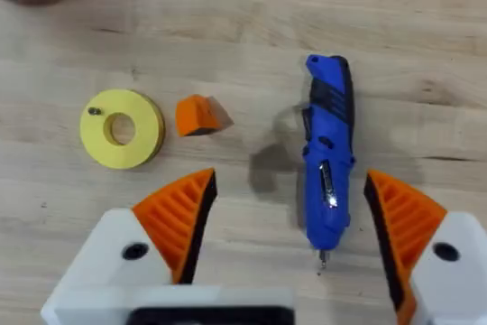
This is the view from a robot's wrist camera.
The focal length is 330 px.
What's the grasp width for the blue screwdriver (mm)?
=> 53
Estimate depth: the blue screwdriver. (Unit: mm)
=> 339
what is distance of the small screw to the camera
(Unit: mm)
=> 364
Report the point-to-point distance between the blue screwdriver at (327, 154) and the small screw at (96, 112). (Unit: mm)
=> 258
